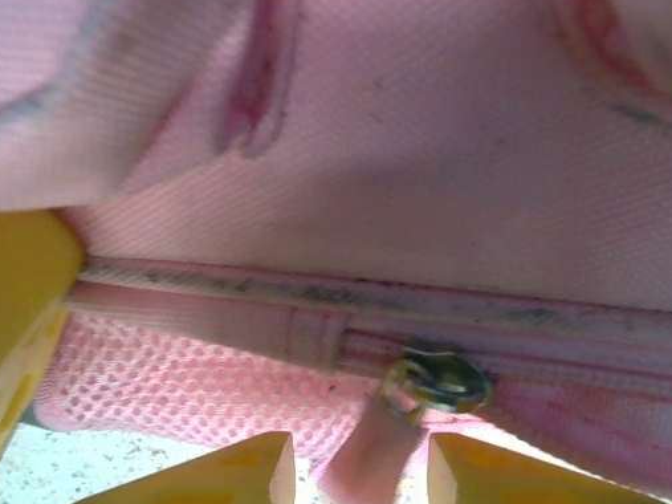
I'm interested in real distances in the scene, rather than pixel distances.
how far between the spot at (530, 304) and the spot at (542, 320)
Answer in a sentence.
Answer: Going straight from the spot at (530, 304) to the spot at (542, 320) covers 3mm.
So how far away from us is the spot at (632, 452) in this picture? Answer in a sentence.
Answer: The z-distance from the camera to the spot at (632, 452) is 74mm.
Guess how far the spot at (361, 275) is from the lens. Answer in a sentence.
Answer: Measured from the camera, the spot at (361, 275) is 77mm away.
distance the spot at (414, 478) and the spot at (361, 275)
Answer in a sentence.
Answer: Measured point to point, the spot at (414, 478) and the spot at (361, 275) are 129mm apart.
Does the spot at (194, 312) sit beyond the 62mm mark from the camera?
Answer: Yes.
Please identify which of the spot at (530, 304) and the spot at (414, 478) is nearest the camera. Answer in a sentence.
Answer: Looking at the spot at (530, 304) and the spot at (414, 478), the camera sits closer to the spot at (530, 304).
